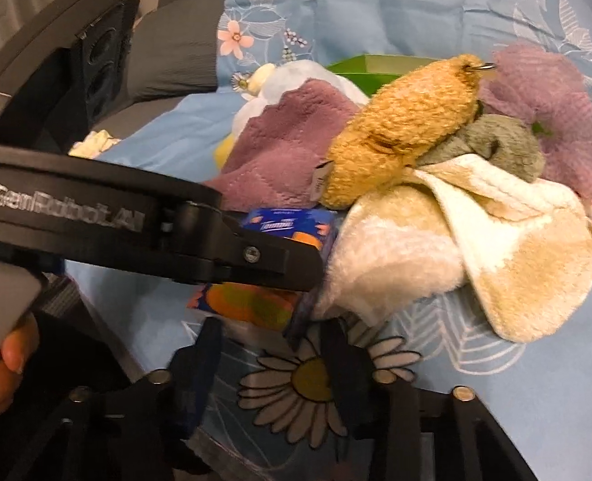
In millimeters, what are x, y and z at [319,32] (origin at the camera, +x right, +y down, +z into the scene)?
(52, -380, 405)

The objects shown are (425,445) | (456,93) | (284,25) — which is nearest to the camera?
(425,445)

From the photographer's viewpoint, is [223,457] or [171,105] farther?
[171,105]

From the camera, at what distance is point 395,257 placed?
0.11 meters

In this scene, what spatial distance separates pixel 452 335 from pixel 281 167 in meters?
0.13

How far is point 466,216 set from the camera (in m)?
0.12

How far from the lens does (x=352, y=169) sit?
0.407ft

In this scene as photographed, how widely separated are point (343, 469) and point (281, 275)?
3.36 inches

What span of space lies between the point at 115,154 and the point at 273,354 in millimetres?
404

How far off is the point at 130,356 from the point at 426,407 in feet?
0.52

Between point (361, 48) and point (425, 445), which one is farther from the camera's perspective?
point (361, 48)

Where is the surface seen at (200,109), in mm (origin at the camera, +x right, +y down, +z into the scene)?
(-173, -249, 459)

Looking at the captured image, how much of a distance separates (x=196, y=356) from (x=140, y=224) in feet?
0.19

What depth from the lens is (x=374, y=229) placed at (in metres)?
0.12

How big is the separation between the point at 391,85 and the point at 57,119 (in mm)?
140

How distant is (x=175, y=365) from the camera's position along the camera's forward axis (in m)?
0.08

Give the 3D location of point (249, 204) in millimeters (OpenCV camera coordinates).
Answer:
(-28, -22, 164)

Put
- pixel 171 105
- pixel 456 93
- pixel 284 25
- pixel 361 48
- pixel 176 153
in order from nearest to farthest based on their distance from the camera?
pixel 456 93, pixel 176 153, pixel 361 48, pixel 284 25, pixel 171 105

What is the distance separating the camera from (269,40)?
45.9cm

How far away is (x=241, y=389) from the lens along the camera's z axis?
0.371ft

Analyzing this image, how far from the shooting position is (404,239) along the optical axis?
0.12 meters

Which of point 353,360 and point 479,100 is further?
point 479,100

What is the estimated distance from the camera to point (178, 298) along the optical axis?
15.5cm
